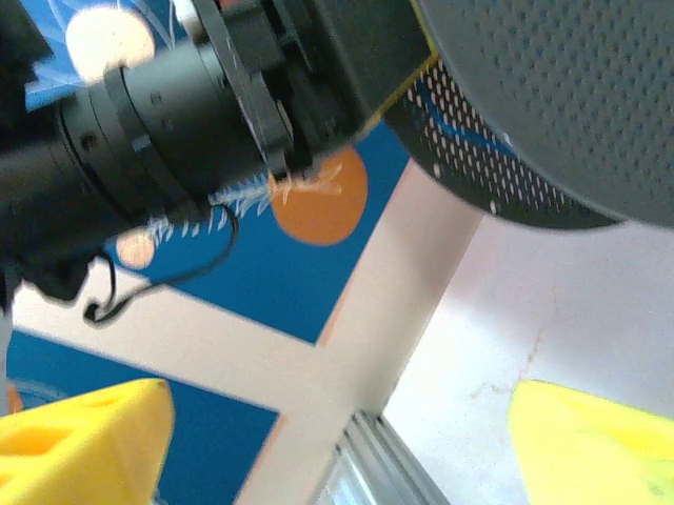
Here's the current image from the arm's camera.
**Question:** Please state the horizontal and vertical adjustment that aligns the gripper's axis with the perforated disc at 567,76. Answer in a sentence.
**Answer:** Lining the jaws up with the perforated disc at 567,76 requires a translation of 6.0 centimeters right and 6.5 centimeters up.

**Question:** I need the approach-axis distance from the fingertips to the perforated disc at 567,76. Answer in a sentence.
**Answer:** For the fingertips to be even with the perforated disc at 567,76, the arm must advance 5.1 centimeters.

